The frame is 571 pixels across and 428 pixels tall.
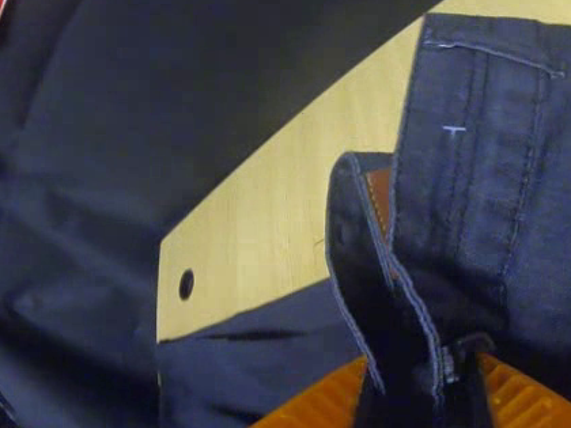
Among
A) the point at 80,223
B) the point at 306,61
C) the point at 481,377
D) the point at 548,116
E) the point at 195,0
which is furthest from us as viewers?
the point at 80,223

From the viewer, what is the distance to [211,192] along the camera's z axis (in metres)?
0.71

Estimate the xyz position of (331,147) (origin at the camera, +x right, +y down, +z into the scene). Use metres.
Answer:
(0.048, -0.081, 0.465)

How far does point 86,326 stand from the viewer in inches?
35.20

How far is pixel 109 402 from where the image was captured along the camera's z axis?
3.134 feet

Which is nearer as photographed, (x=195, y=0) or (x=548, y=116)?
(x=548, y=116)

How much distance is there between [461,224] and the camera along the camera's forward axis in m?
0.16

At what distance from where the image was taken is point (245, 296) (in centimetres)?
53.0

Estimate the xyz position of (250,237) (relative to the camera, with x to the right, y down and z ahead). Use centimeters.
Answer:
(-4.5, 3.4, 55.7)

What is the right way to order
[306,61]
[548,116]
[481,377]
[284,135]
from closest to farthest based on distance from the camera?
[481,377]
[548,116]
[306,61]
[284,135]

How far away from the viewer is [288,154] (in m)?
0.54

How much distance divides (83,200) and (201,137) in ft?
0.94

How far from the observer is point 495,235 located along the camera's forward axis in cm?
15.3

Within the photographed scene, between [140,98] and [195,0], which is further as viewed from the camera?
[140,98]

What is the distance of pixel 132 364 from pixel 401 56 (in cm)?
98.8

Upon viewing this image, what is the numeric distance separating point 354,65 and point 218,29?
6.63 inches

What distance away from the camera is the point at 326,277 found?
0.41 m

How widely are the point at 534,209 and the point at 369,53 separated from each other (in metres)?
0.36

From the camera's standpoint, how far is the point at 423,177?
0.16 metres

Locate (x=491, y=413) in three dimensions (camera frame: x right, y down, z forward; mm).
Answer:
(50, 62, 95)

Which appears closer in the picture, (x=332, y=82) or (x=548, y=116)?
(x=548, y=116)

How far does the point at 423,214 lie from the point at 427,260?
0.02 m

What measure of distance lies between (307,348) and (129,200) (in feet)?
1.50
